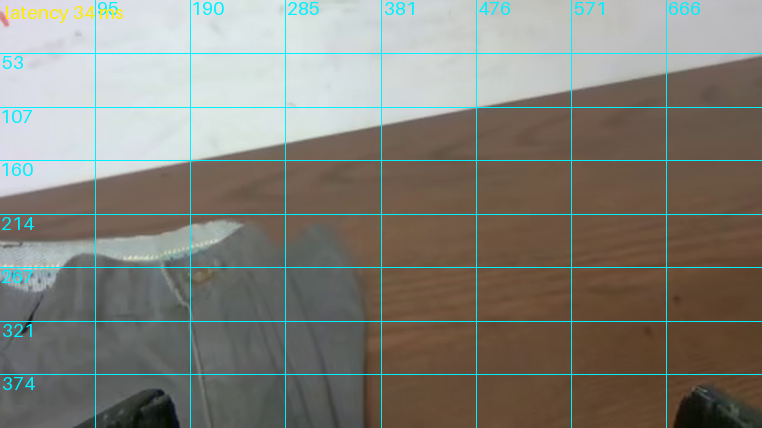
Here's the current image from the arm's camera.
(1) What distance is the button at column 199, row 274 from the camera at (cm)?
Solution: 32.6 cm
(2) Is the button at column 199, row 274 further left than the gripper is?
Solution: yes
